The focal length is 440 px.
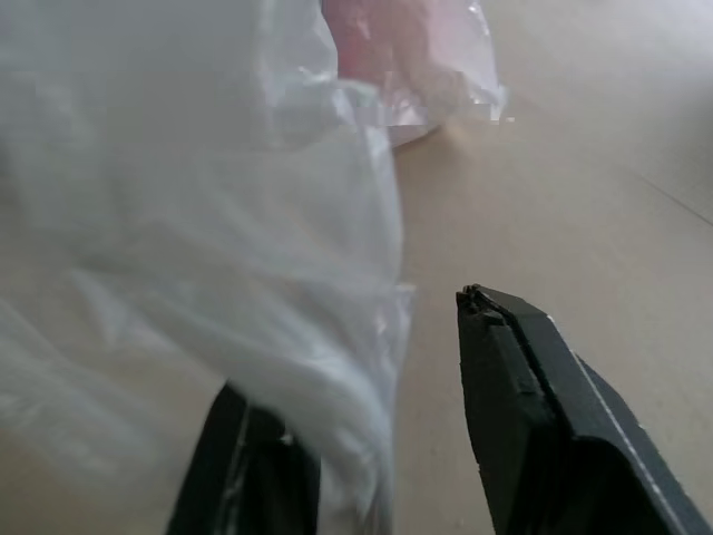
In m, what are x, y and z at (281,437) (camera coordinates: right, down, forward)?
(-0.010, 0.024, 0.063)

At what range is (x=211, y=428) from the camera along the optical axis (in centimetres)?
6.3

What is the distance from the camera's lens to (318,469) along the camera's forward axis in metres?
0.07

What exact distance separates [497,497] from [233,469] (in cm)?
4.2

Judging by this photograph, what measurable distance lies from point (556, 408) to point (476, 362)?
2.2 cm

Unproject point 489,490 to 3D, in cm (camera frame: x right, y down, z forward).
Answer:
(2.3, 3.8, 7.3)

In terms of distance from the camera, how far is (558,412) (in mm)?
59

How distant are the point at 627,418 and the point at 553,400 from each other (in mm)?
10

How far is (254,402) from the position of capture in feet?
0.22

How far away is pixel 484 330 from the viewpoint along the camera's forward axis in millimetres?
77

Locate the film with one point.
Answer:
(277, 279)

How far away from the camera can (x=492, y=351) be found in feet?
0.23

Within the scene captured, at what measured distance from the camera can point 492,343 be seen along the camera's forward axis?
0.07 meters

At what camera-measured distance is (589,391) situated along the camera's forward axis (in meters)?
0.06
